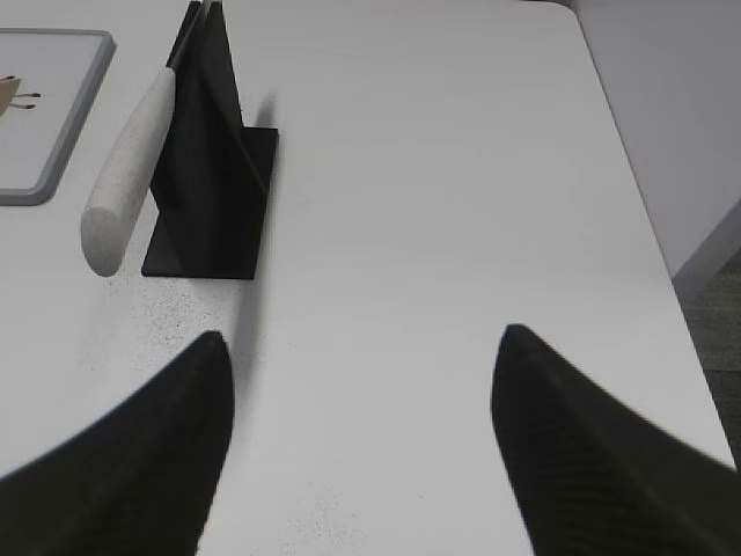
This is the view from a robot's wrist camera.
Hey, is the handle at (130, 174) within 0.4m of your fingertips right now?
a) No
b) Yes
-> b)
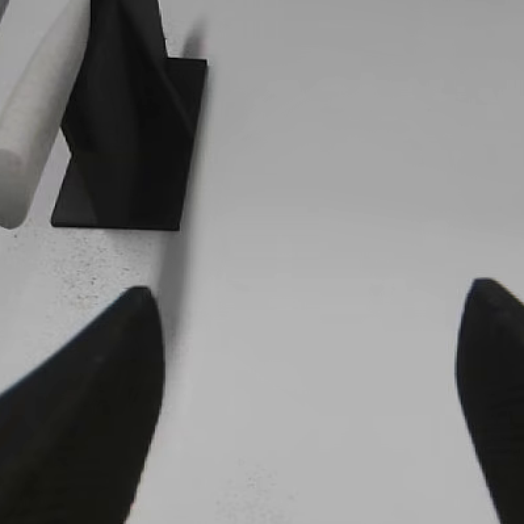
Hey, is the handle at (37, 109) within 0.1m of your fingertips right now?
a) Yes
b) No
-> b)
